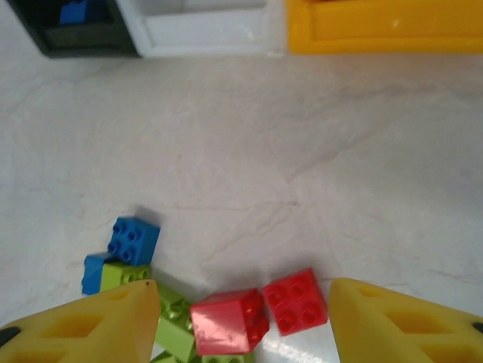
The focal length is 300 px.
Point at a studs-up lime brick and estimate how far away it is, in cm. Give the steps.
Position in the image: (118, 274)
Opposite edges: (101, 278), (146, 265)
Span in the image = sqrt((146 - 101)^2 + (278 - 265)^2) = 47 px
True span: about 3.5 cm
Depth = focal length * true span / span in the image = 300 * 3.5 / 47 = 22.3 cm
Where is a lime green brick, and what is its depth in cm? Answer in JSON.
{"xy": [175, 336], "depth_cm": 20.0}
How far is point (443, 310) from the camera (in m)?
0.07
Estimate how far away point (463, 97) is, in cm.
17.4
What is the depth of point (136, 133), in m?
0.27
